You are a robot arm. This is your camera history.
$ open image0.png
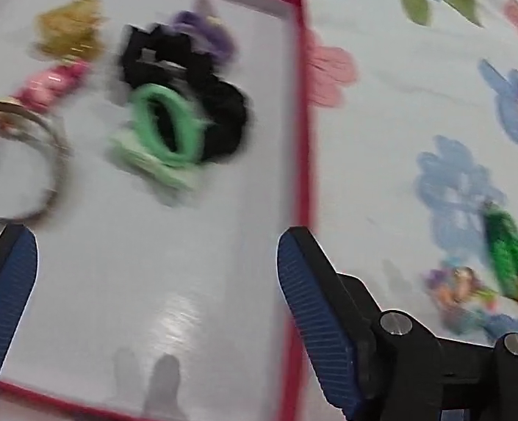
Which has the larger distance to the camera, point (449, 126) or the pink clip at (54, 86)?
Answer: point (449, 126)
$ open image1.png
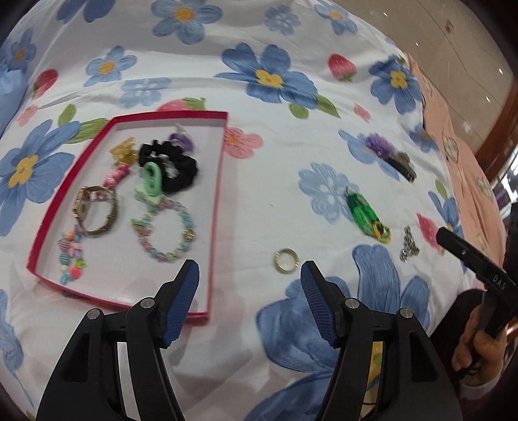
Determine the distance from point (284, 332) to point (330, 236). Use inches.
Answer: 5.1 inches
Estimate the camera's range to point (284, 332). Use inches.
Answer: 4.9 inches
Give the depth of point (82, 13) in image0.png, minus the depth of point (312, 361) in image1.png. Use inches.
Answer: 3.9 inches
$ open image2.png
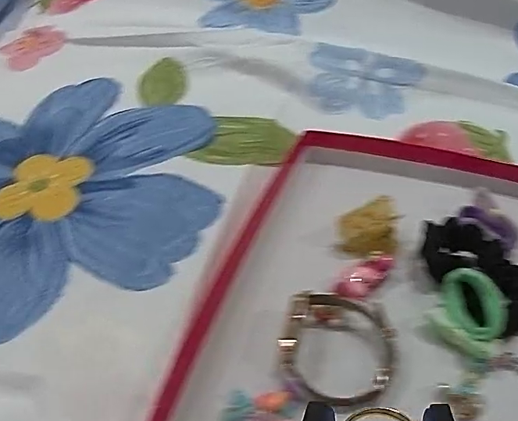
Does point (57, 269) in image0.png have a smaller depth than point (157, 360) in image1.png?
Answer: no
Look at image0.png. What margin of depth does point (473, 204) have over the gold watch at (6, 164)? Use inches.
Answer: 5.3 inches
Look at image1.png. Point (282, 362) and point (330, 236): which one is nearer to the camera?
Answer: point (282, 362)
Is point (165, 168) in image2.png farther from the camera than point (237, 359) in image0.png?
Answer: yes
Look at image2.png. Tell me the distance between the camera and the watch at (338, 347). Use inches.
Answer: 9.5 inches
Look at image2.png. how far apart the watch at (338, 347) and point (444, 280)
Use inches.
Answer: 3.0 inches
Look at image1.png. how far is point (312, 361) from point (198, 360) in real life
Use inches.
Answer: 3.7 inches
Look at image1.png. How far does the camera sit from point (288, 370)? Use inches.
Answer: 4.7 inches
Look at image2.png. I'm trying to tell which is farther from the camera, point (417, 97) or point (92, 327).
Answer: point (417, 97)
